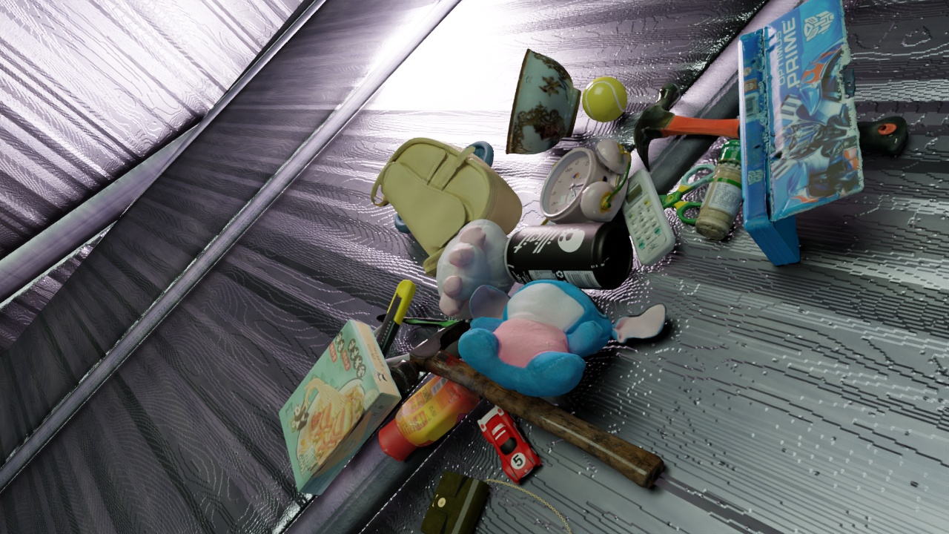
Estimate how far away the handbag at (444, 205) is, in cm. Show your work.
Edges: (379, 173), (436, 273)
True span across the view: about 17.5 cm
Span in pixels = sqrt((436 - 379)^2 + (273 - 173)^2) = 115 px
Focal length: about 680 px
Depth = focal length * true span / span in pixels = 680 * 17.5 / 115 = 103.5 cm
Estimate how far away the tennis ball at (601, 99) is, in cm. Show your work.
Edges: (580, 99), (627, 99)
True span across the view: about 6.9 cm
Span in pixels = 627 - 580 = 47 px
Depth = focal length * true span / span in pixels = 680 * 6.9 / 47 = 99.8 cm
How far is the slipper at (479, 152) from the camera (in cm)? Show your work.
Edges: (394, 225), (491, 145)
True span across the view: about 21.2 cm
Span in pixels = sqrt((491 - 394)^2 + (225 - 145)^2) = 126 px
Depth = focal length * true span / span in pixels = 680 * 21.2 / 126 = 114.4 cm
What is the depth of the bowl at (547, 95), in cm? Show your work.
Edges: (551, 58), (530, 154)
True span across the view: about 14.9 cm
Span in pixels = sqrt((551 - 530)^2 + (154 - 58)^2) = 98 px
Depth = focal length * true span / span in pixels = 680 * 14.9 / 98 = 103.4 cm
